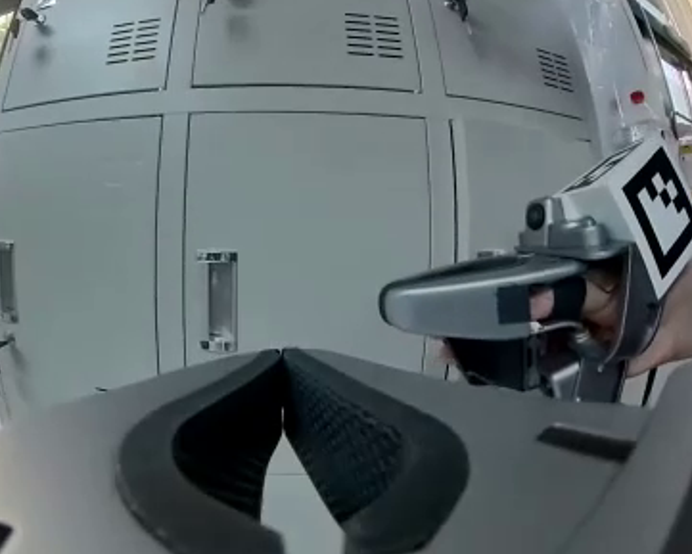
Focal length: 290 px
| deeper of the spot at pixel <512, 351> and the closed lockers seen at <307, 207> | closed lockers seen at <307, 207> |
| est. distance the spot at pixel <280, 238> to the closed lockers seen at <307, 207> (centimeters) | 4 |
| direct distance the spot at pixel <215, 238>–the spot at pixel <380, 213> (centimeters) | 17 |
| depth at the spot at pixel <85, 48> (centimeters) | 18 |
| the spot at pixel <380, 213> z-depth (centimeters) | 30 |
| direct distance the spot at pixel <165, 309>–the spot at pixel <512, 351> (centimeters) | 30 |
